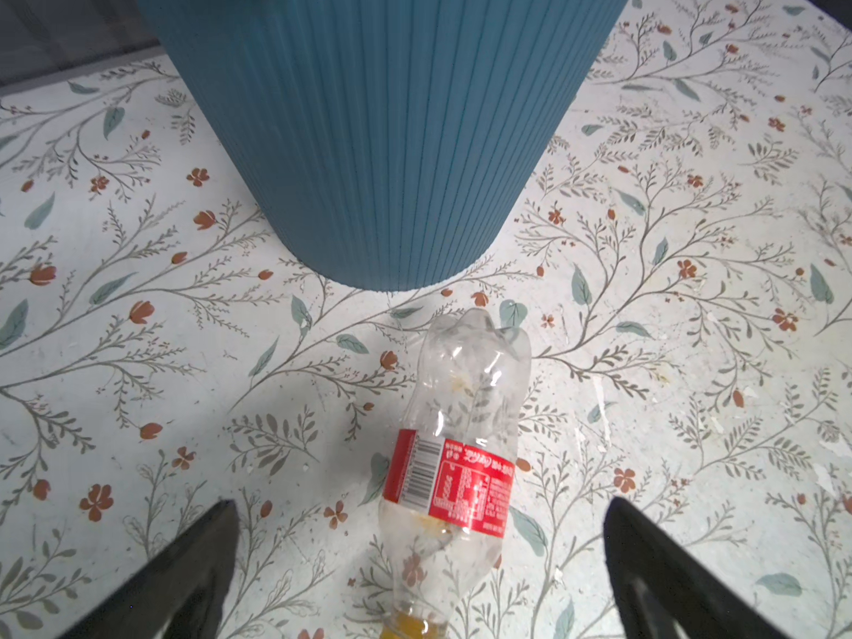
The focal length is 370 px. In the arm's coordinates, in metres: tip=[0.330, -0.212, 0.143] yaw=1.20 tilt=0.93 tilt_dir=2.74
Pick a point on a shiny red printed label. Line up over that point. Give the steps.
Shiny red printed label: at (453, 481)
Spot straight below the gripper: (407, 516)
Error right in the picture ≈ 0.020 m
Error up in the picture ≈ 0.013 m
Picture right, in the arm's axes = (cos(yaw), sin(yaw)) = (cos(1.20), sin(1.20)) = (0.362, 0.932)
Picture up, in the arm's axes = (-sin(yaw), cos(yaw)) = (-0.932, 0.362)
Move = error right × picture right + error up × picture up = 0.020 × (0.362, 0.932) + 0.013 × (-0.932, 0.362) = (-0.005, 0.023) m
New position = tip + move = (0.330, -0.212) + (-0.005, 0.023) = (0.325, -0.189) m
Distance to move = √((-0.005)² + 0.023²) = 0.024 m
Lined up before the move (within 0.02 m)? 0.024 ≥ 0.02, so no
